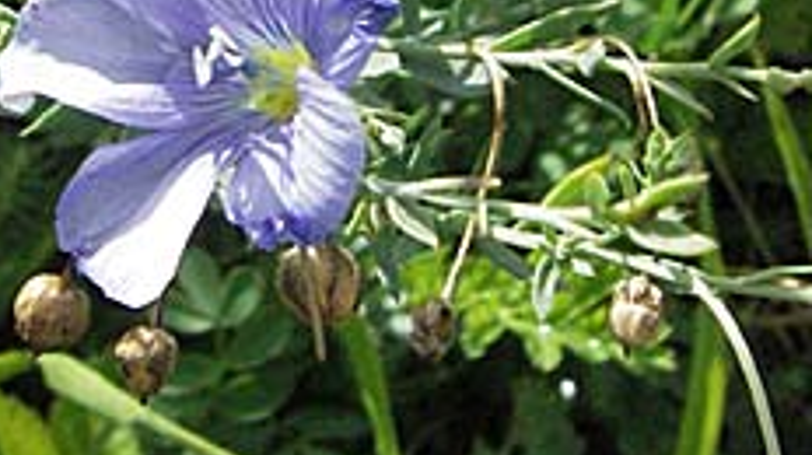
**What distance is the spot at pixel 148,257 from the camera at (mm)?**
Approximately 254 mm.

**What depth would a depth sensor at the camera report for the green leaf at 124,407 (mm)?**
Approximately 297 mm.

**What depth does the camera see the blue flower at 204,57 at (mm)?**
Maybe 259 mm.

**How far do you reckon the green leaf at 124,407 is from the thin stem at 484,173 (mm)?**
About 38 mm, straight-line.

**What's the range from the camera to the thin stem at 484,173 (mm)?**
279 mm, roughly.

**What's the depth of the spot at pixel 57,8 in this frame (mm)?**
About 257 mm.

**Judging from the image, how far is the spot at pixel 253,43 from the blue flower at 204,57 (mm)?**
approx 4 mm

